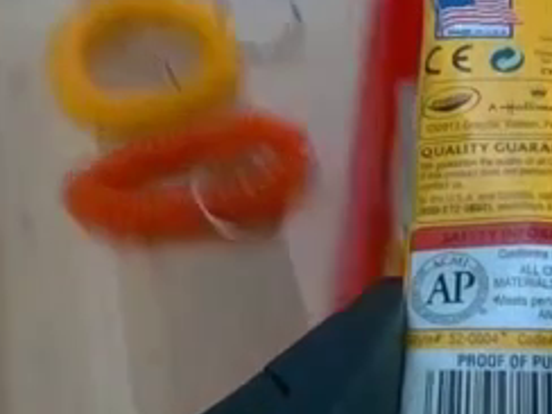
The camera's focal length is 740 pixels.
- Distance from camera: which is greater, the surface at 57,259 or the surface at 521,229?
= surface at 57,259
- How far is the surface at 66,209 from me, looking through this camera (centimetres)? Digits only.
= 21.8
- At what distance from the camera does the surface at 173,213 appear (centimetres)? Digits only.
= 21.0
